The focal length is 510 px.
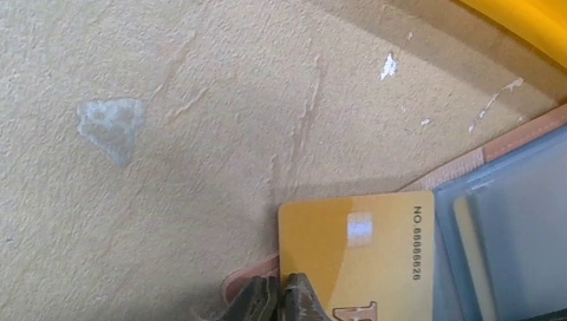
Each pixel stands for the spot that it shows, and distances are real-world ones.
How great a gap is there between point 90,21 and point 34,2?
1.2 cm

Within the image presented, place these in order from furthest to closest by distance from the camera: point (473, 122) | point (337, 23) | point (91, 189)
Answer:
point (473, 122), point (337, 23), point (91, 189)

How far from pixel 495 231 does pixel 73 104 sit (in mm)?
142

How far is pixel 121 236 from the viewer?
13.7cm

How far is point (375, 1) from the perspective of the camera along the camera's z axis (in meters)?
0.158

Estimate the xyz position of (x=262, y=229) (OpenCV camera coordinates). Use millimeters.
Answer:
(-6, 21, 151)

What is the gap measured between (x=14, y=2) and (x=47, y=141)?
33 millimetres

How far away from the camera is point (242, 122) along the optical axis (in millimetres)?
146

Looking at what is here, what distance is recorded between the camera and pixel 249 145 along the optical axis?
0.485 feet

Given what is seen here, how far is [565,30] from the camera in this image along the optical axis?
0.147 meters

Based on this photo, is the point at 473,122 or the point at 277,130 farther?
the point at 473,122

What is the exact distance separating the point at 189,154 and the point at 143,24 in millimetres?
35

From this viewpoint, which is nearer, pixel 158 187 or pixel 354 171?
pixel 158 187

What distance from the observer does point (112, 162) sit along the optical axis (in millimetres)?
134

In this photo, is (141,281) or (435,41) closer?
(141,281)

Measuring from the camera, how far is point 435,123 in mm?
171

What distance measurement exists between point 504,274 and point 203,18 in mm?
136

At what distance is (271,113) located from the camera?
5.88 inches

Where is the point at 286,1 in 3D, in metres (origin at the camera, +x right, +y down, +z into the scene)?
(0.001, -0.045, 0.148)

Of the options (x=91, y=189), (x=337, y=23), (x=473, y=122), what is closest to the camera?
(x=91, y=189)

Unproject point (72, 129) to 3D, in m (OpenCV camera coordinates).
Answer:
(-0.053, -0.008, 0.130)

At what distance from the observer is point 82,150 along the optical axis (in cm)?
13.2

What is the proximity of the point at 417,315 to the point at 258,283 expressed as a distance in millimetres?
66
